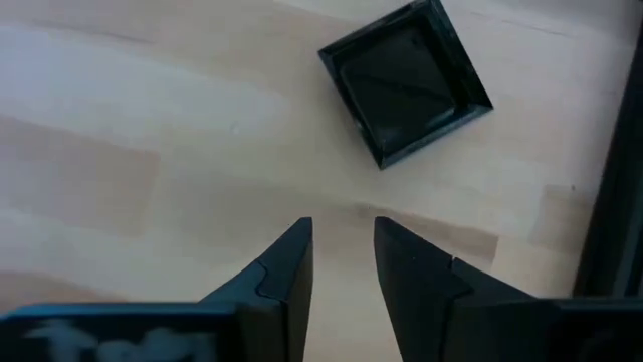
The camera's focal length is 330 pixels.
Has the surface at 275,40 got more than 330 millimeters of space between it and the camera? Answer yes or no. no
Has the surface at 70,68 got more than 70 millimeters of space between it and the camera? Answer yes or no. yes
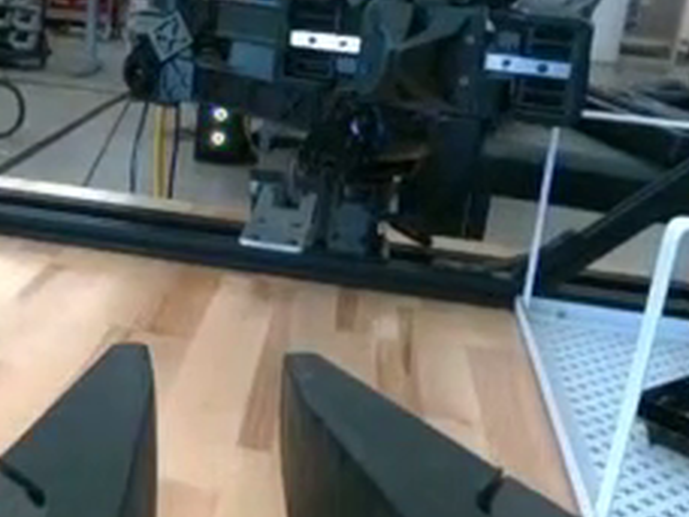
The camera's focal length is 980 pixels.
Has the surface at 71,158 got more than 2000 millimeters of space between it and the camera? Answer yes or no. yes
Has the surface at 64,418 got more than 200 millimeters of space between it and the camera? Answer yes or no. no
